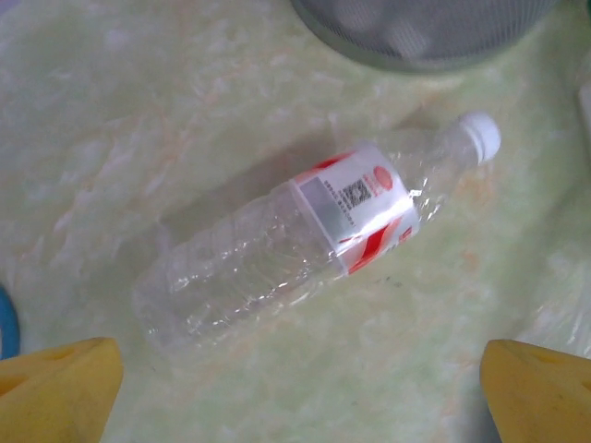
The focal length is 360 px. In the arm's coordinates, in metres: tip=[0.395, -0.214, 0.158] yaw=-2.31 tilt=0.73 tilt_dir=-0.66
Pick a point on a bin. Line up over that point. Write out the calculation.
Bin: pixel (434, 28)
Going straight down, the gripper lands at: (315, 316)
Offset right in the image ~ 0.073 m
Offset up in the image ~ 0.169 m
Image right, in the arm's axes = (cos(yaw), sin(yaw)) = (cos(-2.31), sin(-2.31)) = (-0.674, -0.739)
Image up, in the arm's axes = (-sin(yaw), cos(yaw)) = (0.739, -0.674)
Move = offset right * image right + offset up * image up = 0.073 * (-0.674, -0.739) + 0.169 * (0.739, -0.674) = (0.076, -0.168) m
Goal = tip + move = (0.395, -0.214) + (0.076, -0.168) = (0.471, -0.382) m
Length of the move = sqrt(0.076**2 + (-0.168)**2) = 0.184 m
Lined up before the move (within 0.02 m)? 0.184 >= 0.02, so no
